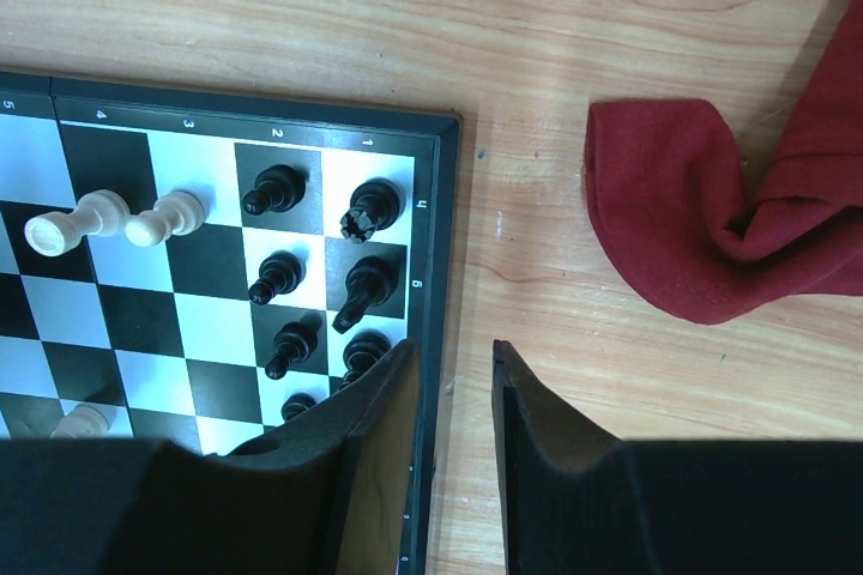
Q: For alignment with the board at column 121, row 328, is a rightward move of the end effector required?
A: no
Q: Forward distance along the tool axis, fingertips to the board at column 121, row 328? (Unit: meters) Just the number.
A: 0.044
